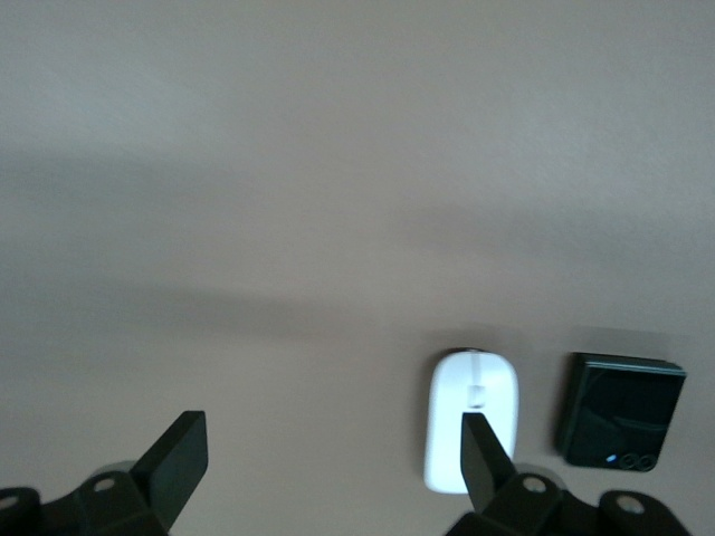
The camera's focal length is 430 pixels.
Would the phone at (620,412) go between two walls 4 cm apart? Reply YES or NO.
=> NO
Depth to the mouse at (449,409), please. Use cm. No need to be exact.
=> The mouse at (449,409) sits about 29 cm away.
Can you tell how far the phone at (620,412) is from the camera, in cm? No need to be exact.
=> The camera is 30 cm from the phone at (620,412).
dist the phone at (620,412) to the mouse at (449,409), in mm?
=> 122 mm or so.
